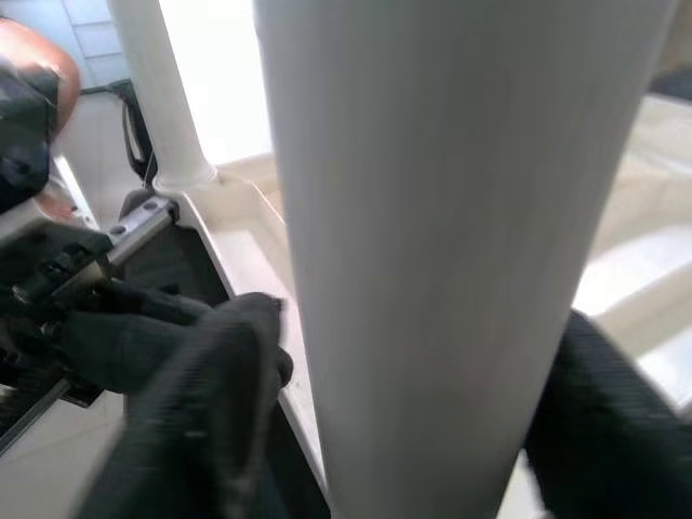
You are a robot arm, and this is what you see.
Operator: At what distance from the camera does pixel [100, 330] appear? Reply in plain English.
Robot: Looks like 14.1 centimeters.
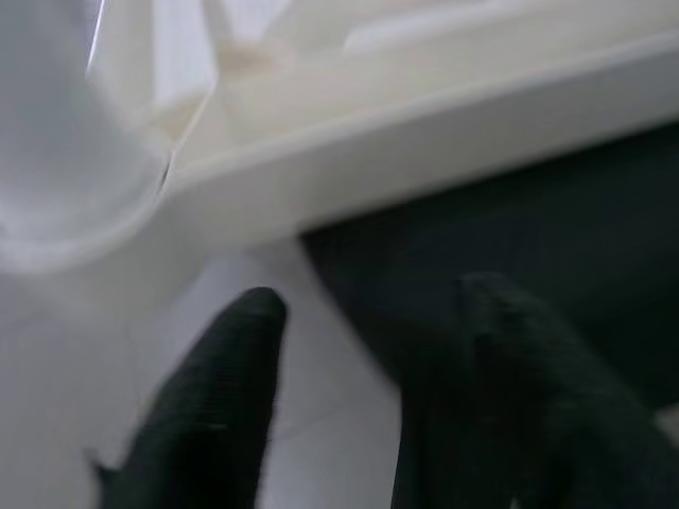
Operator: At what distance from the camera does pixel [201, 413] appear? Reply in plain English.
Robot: Looks like 6.6 centimeters.
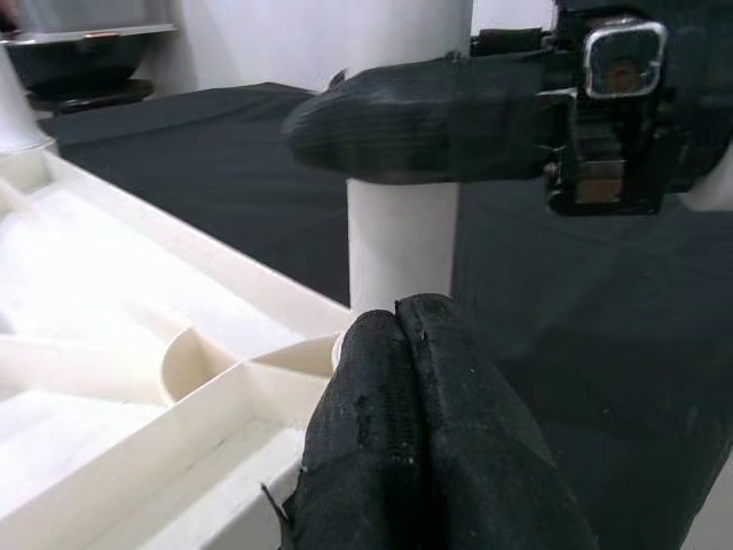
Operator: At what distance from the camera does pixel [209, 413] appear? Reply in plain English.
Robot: Looks like 15.4 centimeters.
